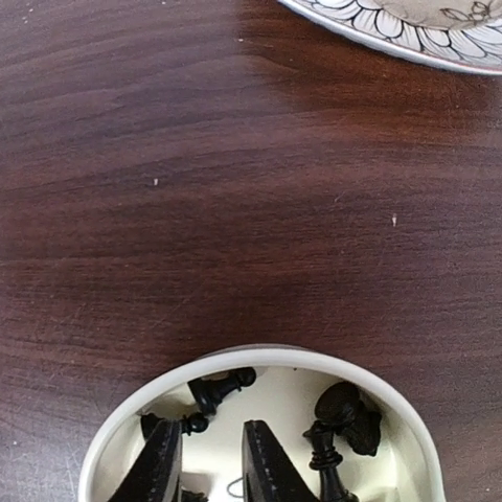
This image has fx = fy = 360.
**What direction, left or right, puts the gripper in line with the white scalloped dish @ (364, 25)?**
Right

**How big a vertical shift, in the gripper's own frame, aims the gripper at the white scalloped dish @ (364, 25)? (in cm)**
Up: 13.4 centimetres

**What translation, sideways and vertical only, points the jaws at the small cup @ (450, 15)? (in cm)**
Right: 10.9 centimetres, then up: 14.0 centimetres

